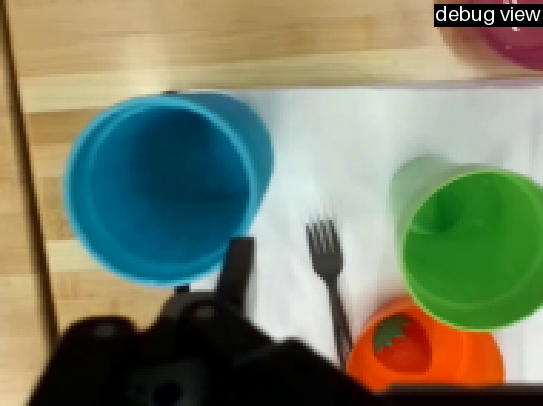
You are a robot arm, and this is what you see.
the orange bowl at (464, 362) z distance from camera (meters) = 0.433
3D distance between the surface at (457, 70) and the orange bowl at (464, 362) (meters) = 0.235
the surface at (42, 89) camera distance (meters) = 0.443
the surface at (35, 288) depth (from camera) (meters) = 0.474
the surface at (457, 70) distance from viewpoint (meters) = 0.409
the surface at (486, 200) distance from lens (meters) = 0.374
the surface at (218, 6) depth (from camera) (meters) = 0.419
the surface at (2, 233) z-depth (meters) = 0.468
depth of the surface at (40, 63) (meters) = 0.440
